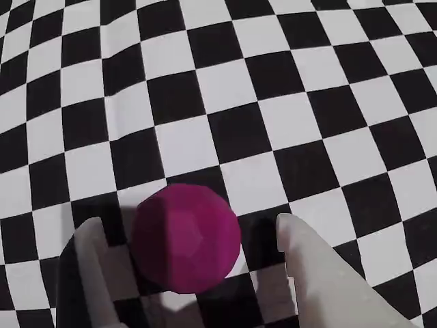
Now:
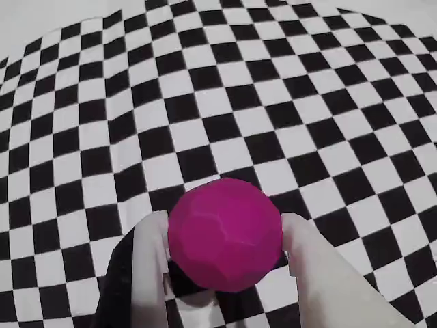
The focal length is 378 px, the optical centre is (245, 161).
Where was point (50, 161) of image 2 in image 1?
[26, 53]
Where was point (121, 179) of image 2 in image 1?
[112, 66]
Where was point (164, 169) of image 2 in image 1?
[170, 51]
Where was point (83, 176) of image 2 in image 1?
[63, 66]
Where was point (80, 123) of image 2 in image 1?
[67, 4]
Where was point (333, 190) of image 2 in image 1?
[391, 92]
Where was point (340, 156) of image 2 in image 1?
[397, 52]
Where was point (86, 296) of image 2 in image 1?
[57, 229]
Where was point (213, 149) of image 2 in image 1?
[236, 27]
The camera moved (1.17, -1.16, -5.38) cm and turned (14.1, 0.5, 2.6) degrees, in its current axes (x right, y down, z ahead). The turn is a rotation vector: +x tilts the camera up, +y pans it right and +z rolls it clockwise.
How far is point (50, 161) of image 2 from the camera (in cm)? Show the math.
Same point in image 1: (26, 53)
Lens distortion: too large to triangulate
Depth ~ 21.0 cm
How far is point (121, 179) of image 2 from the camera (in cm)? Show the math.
Same point in image 1: (112, 66)
Lens distortion: too large to triangulate
Depth ~ 20.7 cm
